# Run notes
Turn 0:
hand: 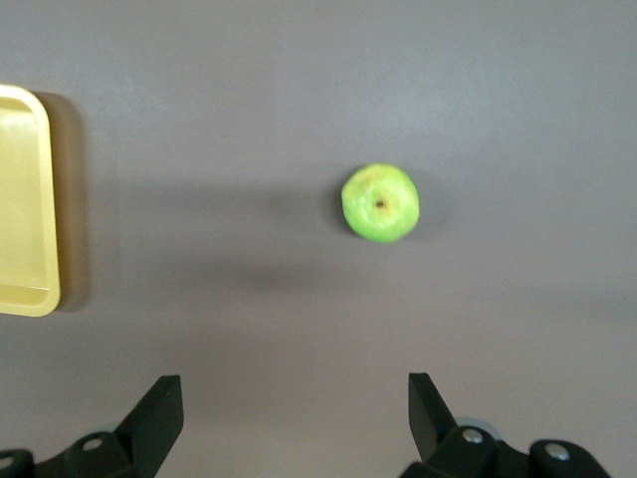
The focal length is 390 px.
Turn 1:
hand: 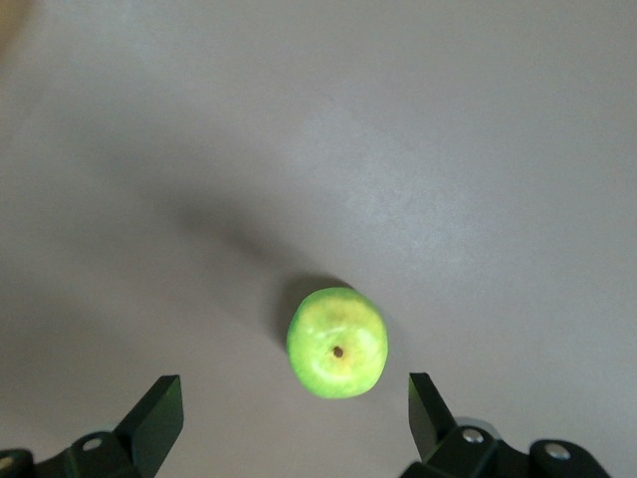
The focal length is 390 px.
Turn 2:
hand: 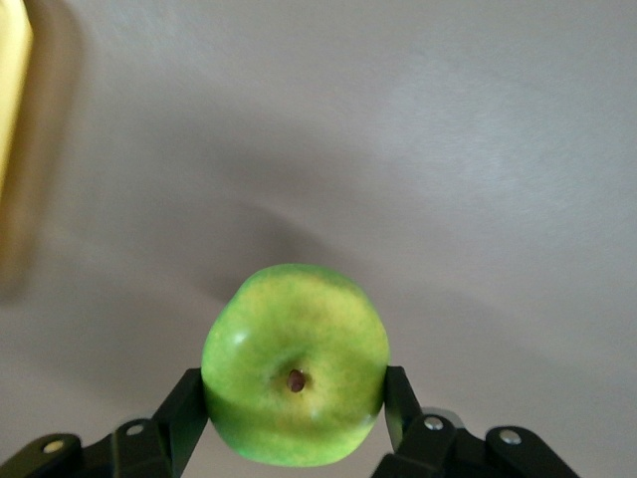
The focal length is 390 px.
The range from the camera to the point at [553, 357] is 10.9in.
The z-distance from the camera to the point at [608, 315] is 10.4in.
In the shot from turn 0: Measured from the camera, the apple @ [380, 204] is 13.9in away.
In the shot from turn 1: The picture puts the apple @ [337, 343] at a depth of 10.1in.
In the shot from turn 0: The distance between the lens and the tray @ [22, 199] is 17.9in.
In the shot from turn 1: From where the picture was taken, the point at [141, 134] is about 12.0in away.
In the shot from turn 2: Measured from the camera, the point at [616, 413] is 11.0in away.
